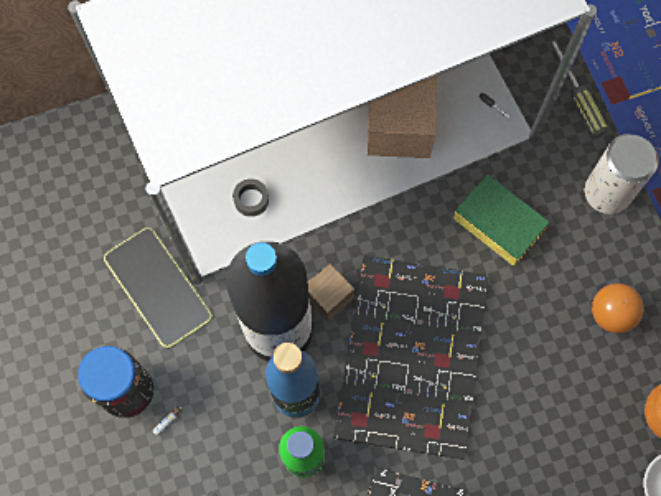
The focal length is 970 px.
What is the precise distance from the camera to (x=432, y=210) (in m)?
1.329

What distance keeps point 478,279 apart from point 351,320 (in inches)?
6.97

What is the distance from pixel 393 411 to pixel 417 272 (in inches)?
7.42

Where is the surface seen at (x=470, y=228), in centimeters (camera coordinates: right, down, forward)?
(18.8, -2.6, 130.5)

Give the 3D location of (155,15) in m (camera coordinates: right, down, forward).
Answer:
(-0.186, -0.247, 1.060)

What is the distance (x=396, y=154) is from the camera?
4.392 ft

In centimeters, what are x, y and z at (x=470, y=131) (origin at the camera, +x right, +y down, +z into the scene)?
(19.5, -16.3, 136.0)

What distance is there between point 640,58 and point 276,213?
4.862ft

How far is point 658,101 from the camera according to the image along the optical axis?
241.8cm

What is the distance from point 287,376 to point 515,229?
1.324 ft

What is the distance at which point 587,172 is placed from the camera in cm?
134.5

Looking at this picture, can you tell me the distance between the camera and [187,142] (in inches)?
39.87

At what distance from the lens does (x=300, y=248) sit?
1.313 meters

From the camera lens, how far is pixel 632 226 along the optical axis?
131.9 cm

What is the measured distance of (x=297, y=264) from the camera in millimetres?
1046

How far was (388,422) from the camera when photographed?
4.017 ft
